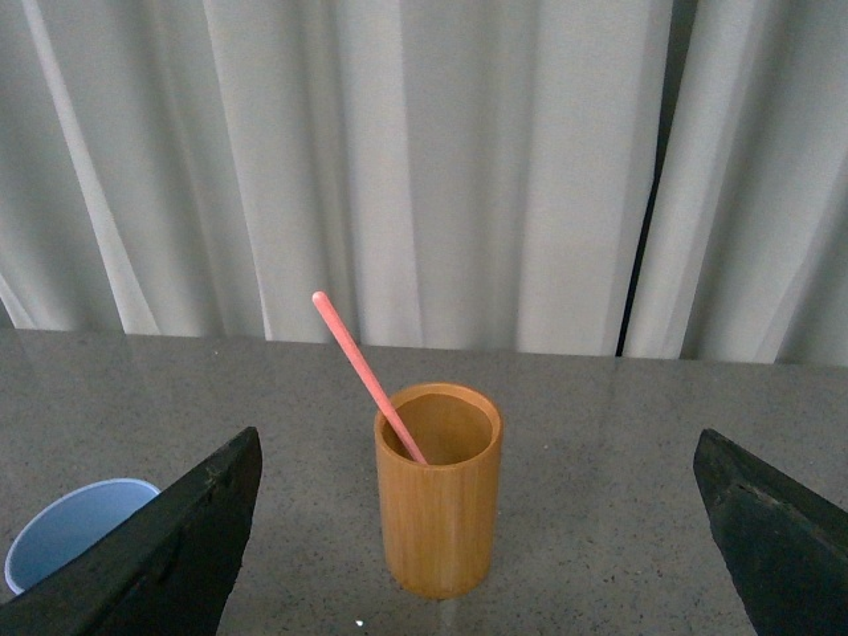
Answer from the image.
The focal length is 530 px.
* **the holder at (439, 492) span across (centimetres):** 7.5
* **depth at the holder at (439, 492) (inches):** 11.9
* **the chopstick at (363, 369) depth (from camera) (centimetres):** 32.0
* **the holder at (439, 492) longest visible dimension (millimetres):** 148
